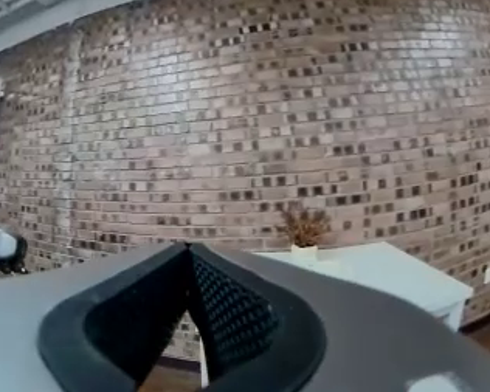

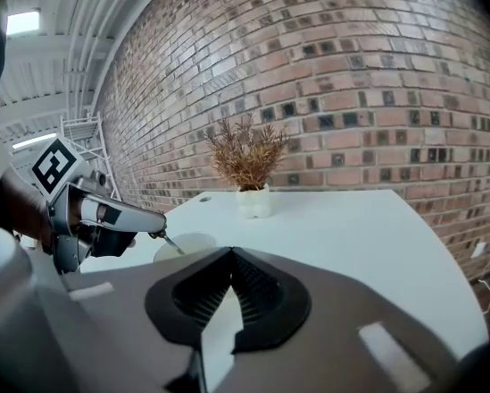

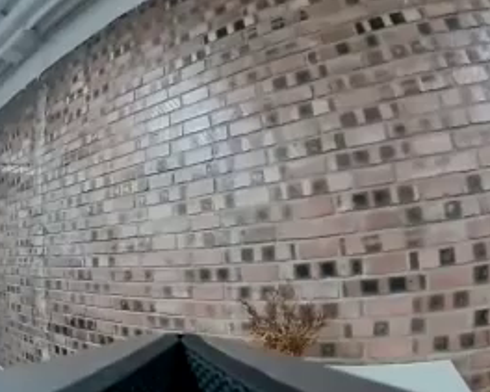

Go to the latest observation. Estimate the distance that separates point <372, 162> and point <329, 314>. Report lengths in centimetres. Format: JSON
{"estimate_cm": 45.0}
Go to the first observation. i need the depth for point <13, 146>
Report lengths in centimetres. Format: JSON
{"estimate_cm": 121.7}
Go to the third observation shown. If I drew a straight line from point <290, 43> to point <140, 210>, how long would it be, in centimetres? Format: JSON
{"estimate_cm": 83.8}
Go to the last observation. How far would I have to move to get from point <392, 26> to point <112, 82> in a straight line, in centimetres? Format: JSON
{"estimate_cm": 119.1}
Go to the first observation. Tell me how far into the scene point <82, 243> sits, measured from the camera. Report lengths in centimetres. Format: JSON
{"estimate_cm": 124.5}
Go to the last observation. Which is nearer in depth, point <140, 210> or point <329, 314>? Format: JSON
{"estimate": "point <329, 314>"}
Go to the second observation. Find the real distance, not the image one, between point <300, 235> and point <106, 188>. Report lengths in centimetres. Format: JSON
{"estimate_cm": 277.8}
